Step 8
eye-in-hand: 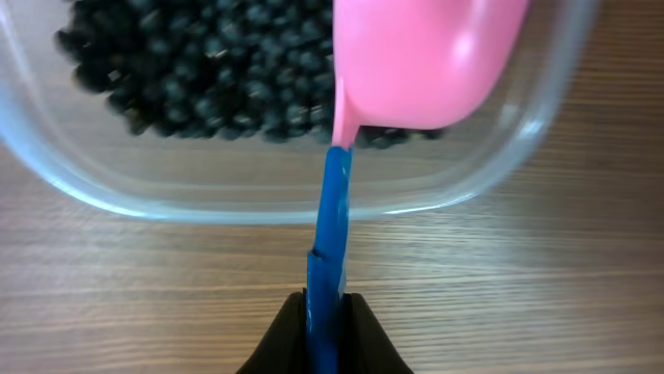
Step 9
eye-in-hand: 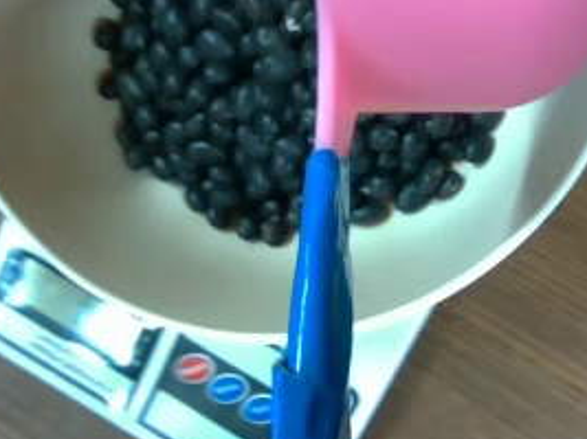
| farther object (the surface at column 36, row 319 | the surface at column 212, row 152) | the surface at column 36, row 319 |
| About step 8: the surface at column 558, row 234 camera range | 22.6 centimeters |
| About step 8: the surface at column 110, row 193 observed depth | 18.2 centimeters |
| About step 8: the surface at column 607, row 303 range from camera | 26.6 centimeters |
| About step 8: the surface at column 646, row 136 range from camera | 19.6 centimeters |
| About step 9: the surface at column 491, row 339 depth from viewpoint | 25.6 centimeters |
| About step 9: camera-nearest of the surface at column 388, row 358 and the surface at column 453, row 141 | the surface at column 453, row 141 |
